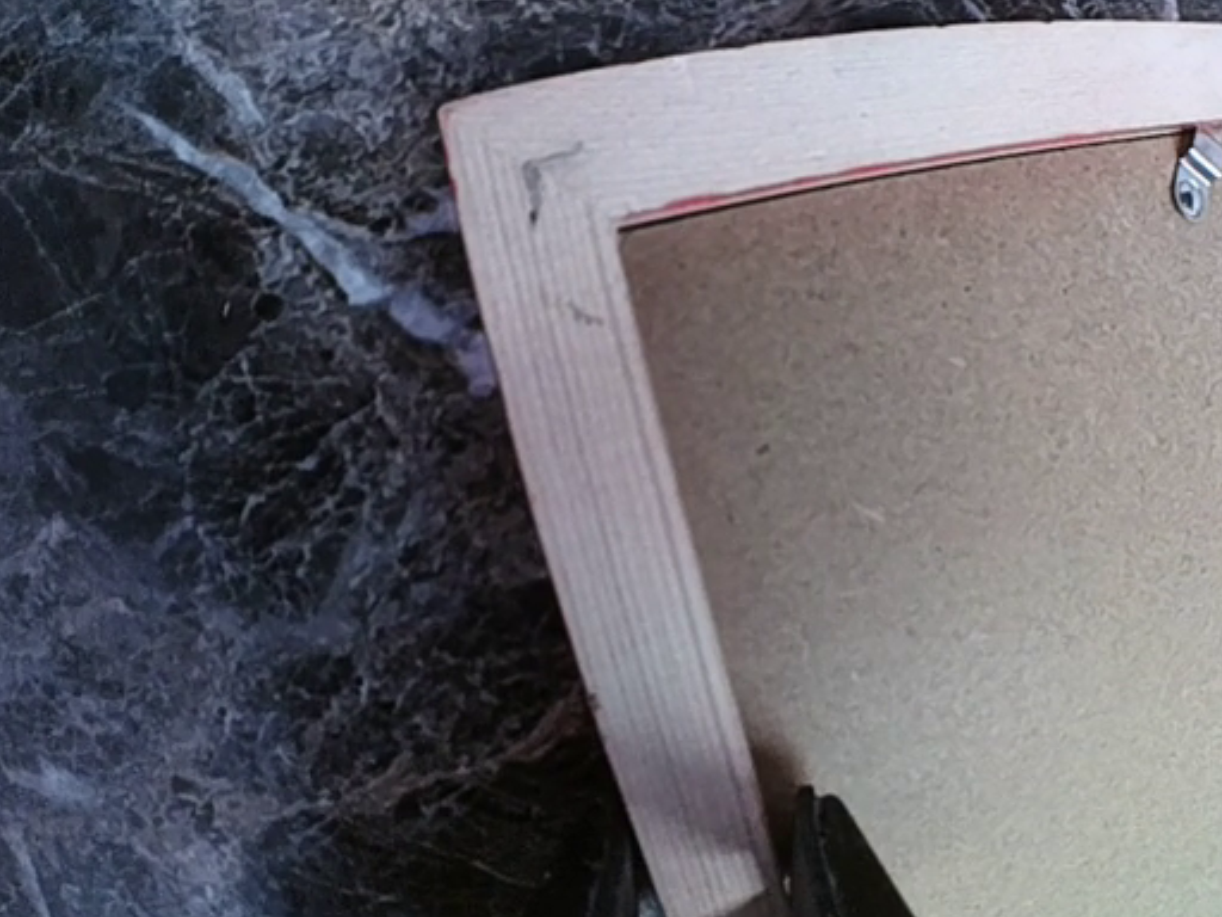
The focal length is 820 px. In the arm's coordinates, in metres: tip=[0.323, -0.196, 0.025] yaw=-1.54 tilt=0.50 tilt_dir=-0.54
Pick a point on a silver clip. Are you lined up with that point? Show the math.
Silver clip: pixel (1201, 168)
Spot straight below the gripper: (715, 833)
Offset right in the image ≈ 0.083 m
Offset up in the image ≈ 0.089 m
Image right, in the arm's axes = (cos(yaw), sin(yaw)) = (cos(-1.54), sin(-1.54)) = (0.031, -1.000)
Image up, in the arm's axes = (-sin(yaw), cos(yaw)) = (1.000, 0.031)
Move = offset right · image right + offset up · image up = 0.083 · (0.031, -1.000) + 0.089 · (1.000, 0.031) = (0.092, -0.080) m
Goal = tip + move = (0.323, -0.196) + (0.092, -0.080) = (0.415, -0.276) m
Length of the move = √(0.092² + (-0.080)²) = 0.122 m
Lined up (within 0.02 m)? 0.122 ≥ 0.02, so no
